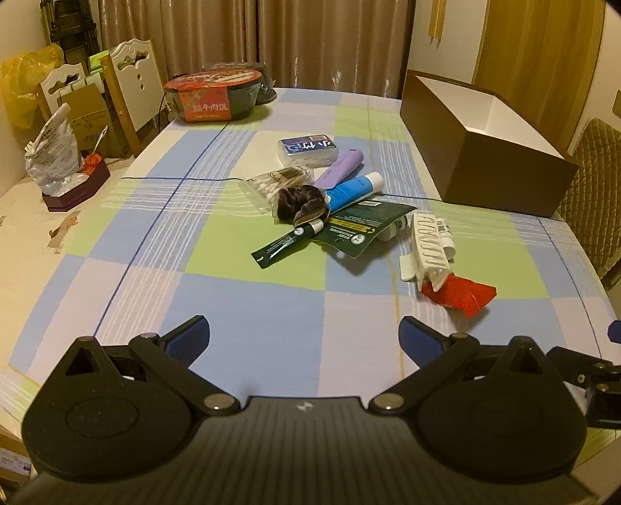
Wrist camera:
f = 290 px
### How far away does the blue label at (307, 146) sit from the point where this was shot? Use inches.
16.4 in

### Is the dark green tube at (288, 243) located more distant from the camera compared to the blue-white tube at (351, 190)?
no

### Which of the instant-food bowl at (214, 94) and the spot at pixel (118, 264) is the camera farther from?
the instant-food bowl at (214, 94)

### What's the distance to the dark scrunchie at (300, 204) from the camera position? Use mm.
321 mm

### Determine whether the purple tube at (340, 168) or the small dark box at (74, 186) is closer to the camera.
the purple tube

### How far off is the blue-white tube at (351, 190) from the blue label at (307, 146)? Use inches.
4.5 in

